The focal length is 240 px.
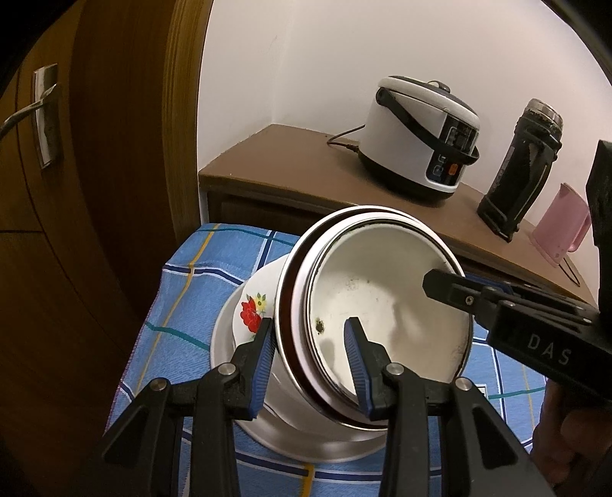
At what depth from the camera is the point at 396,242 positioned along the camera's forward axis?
0.139 m

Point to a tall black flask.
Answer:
(524,164)

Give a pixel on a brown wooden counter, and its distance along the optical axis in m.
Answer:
(291, 161), 0.382 m

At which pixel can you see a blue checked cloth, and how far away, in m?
[199,275], 0.233 m

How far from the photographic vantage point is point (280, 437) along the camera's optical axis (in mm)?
135

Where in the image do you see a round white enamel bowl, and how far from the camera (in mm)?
[386, 317], 159 mm

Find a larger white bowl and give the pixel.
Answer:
(264, 302)

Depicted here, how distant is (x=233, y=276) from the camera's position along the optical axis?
235 mm

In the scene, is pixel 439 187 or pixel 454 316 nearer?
pixel 454 316

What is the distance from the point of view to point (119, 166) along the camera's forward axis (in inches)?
8.30

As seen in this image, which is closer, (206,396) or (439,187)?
(206,396)

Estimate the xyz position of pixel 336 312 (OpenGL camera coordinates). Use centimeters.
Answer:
(1.8, -3.2, -14.9)

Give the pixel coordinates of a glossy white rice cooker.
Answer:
(425, 138)

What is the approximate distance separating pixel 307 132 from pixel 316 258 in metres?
0.575

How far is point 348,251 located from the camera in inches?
5.53

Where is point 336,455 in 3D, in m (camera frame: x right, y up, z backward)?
(0.020, -0.141, -0.129)

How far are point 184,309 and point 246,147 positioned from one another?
1.080ft

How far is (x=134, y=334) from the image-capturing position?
462mm

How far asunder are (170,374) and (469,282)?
0.727ft

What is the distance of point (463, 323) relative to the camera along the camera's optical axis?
0.410 feet

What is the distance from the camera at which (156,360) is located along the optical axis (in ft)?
0.524
